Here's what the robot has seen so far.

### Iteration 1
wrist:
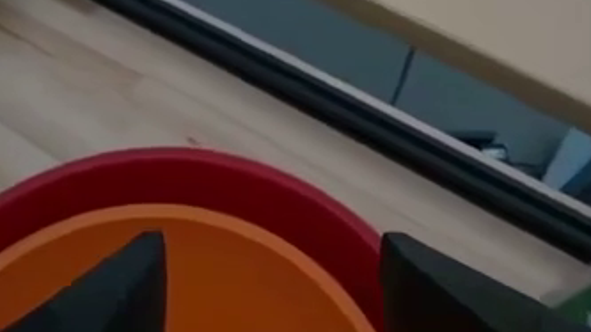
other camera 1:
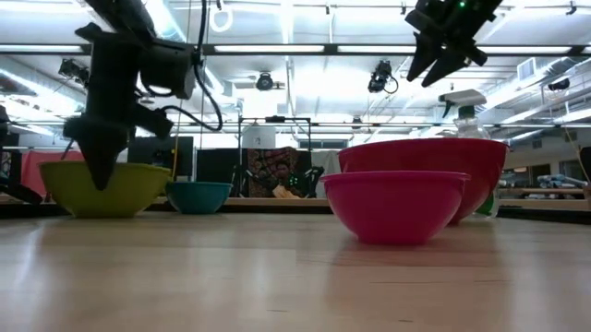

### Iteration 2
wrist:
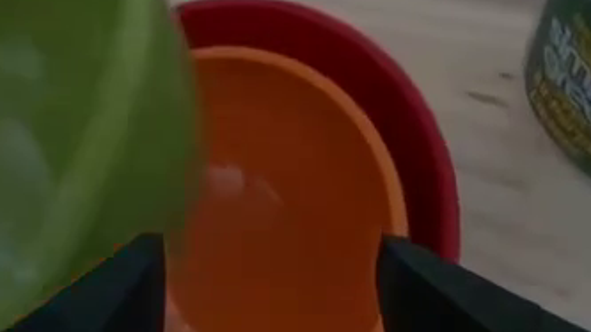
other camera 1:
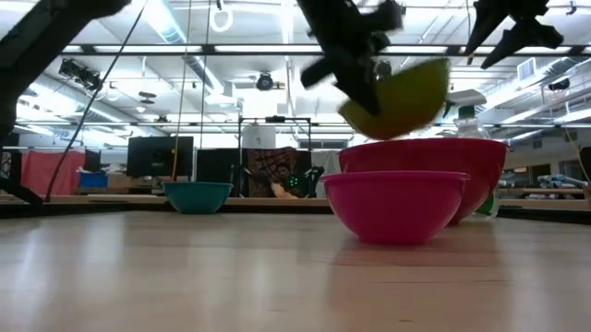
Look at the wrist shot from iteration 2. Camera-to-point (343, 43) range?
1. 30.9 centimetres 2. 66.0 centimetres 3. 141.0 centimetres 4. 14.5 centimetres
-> 1. 30.9 centimetres
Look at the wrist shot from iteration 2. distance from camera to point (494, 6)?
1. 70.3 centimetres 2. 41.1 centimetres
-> 2. 41.1 centimetres
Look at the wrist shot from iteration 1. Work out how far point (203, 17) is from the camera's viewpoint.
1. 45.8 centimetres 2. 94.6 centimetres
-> 1. 45.8 centimetres
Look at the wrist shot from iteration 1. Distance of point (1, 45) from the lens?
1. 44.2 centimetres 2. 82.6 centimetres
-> 1. 44.2 centimetres
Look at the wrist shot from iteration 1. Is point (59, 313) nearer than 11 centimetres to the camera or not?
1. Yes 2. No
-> 1. Yes
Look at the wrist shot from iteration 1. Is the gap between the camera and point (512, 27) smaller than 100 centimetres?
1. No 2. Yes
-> 2. Yes
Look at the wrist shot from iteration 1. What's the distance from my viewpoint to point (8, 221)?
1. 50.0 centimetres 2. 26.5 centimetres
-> 2. 26.5 centimetres
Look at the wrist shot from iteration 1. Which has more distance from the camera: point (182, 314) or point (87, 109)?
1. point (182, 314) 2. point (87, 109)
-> 2. point (87, 109)
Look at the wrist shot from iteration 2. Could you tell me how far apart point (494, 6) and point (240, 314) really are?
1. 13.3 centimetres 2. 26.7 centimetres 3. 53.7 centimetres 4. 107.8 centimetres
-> 2. 26.7 centimetres
